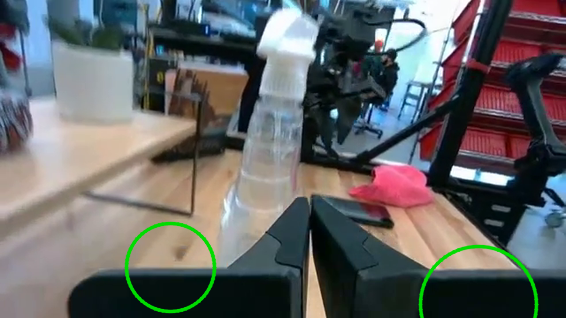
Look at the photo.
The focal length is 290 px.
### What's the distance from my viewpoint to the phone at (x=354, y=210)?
Roughly 54.0 cm.

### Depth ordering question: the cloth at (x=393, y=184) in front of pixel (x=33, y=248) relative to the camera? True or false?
false

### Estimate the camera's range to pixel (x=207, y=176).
About 60.5 cm.

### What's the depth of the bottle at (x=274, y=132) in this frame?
17.9 cm from the camera.

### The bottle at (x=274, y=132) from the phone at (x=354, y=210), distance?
Roughly 40.1 cm in a straight line.

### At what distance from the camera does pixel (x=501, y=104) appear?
245.6 cm from the camera.

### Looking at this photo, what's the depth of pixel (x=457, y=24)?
Depth: 235.3 cm.

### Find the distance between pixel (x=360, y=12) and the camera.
Close to 50.9 cm.

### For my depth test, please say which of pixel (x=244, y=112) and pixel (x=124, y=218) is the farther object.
Pixel (x=244, y=112).

